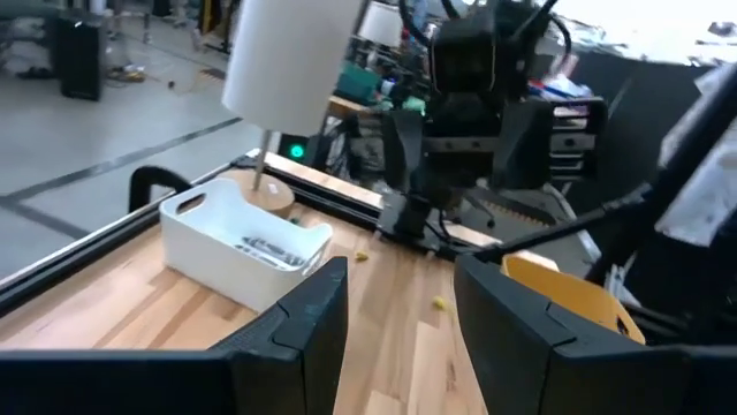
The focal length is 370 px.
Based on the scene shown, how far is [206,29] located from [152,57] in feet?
3.505

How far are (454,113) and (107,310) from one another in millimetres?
410

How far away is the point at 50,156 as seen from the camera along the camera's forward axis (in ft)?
7.073

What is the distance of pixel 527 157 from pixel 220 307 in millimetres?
386

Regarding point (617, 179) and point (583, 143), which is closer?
point (583, 143)

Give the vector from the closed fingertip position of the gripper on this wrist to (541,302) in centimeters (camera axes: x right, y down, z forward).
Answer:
(2.4, -0.1, -3.5)

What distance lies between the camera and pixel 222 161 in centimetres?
280.8

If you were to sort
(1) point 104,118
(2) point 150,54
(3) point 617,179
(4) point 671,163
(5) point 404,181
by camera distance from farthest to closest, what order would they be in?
1. (2) point 150,54
2. (3) point 617,179
3. (1) point 104,118
4. (4) point 671,163
5. (5) point 404,181

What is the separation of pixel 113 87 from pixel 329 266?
422.9 centimetres

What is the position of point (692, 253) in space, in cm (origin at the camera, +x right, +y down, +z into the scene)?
(180.3, 23.8, 206.6)

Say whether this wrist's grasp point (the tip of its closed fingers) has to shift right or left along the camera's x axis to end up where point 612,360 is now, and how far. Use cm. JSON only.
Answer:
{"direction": "right", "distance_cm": 2.1}

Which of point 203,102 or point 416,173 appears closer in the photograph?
point 416,173

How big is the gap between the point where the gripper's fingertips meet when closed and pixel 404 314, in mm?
460

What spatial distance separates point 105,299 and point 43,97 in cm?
337.0

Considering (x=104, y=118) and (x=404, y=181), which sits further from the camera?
(x=104, y=118)

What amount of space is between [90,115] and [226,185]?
9.850ft

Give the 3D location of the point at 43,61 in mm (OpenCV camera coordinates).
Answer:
(-2789, -1266, 3144)

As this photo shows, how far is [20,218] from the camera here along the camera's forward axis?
65.27 inches

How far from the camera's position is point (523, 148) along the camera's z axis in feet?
0.774

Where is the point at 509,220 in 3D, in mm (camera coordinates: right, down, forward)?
(1199, 88, 3220)

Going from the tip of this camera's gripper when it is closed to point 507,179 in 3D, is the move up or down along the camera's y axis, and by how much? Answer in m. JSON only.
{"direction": "up", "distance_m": 0.038}

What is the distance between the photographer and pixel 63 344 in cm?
35.5

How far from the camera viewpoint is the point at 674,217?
2141 millimetres

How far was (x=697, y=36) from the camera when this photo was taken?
11.761 feet

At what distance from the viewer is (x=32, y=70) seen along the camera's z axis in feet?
9.900

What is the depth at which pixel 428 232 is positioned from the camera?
745 mm

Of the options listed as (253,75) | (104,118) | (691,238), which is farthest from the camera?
(104,118)
